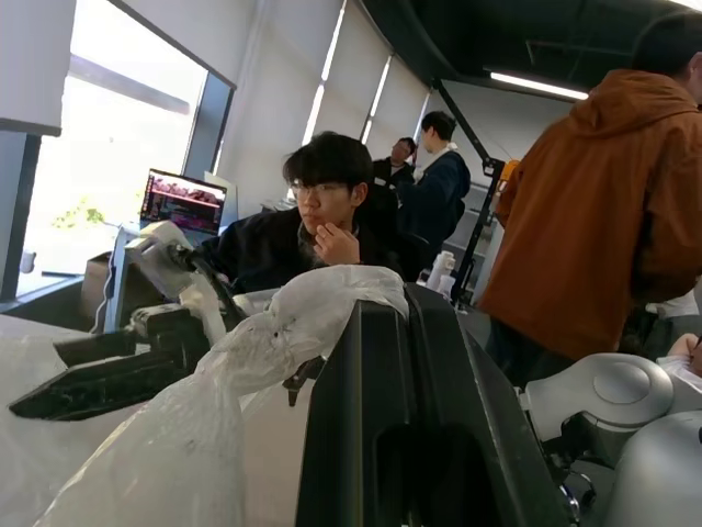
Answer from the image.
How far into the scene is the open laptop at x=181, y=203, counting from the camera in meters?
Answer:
1.505 m
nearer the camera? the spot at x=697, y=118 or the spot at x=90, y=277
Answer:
The spot at x=697, y=118
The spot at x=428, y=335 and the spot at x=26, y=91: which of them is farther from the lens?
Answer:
The spot at x=26, y=91
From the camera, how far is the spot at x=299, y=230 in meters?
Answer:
1.073 m
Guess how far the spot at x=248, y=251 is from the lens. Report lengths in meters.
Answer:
1.089 m
